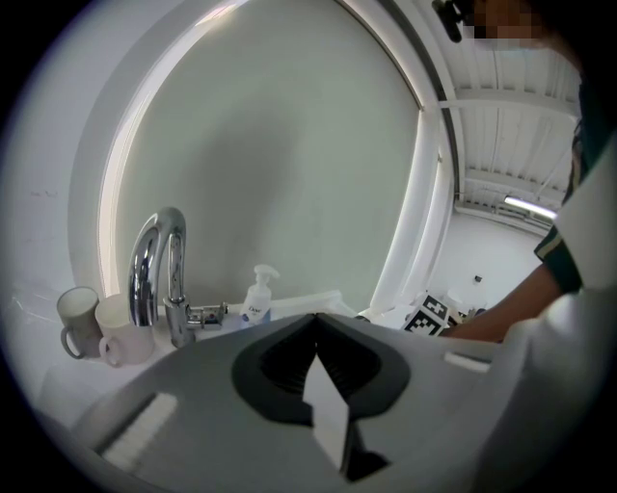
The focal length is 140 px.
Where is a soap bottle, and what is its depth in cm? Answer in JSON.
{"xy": [256, 298], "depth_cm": 24.9}
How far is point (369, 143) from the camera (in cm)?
64.1
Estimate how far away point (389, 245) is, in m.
1.10
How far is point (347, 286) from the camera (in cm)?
85.8
